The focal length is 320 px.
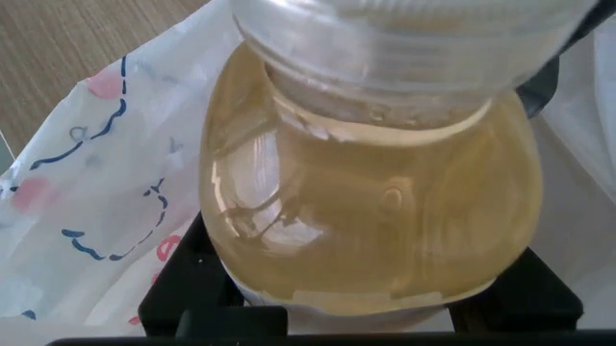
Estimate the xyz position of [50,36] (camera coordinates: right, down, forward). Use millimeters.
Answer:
(-148, -77, 181)

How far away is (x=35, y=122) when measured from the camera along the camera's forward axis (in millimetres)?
164

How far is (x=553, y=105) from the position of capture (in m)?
0.16

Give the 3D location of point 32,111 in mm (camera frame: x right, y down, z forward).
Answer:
(-145, -30, 165)

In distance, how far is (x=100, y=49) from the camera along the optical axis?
0.594 ft

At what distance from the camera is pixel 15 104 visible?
166 millimetres

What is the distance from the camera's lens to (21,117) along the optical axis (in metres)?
0.16

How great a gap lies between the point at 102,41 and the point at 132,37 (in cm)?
1.7

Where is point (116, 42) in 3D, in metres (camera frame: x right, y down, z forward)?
(-0.111, -0.074, 0.184)

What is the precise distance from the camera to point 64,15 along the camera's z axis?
0.610 ft

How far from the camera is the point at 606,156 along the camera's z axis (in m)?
0.15

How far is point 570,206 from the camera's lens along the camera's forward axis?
0.15m

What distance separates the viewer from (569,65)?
0.479ft
